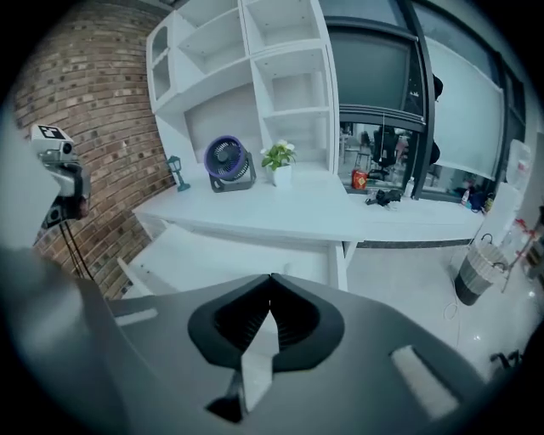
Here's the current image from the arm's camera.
Is the spot at (280, 119) farther from the camera than the spot at (294, 135), or is it the other way around?
Answer: the spot at (294, 135)
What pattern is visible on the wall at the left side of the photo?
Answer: Exposed brickwork
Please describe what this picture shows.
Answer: A wide-angle view from a gripper shows a white desk with shelves above it and an open drawer, set between a brick wall and dark-framed windows.
Compute the depth of the drawer located at (205, 256) in camera coordinates.
Answer: 379 mm
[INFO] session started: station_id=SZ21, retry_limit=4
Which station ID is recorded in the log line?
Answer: SZ21
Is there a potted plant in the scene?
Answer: Yes, there is a potted plant.
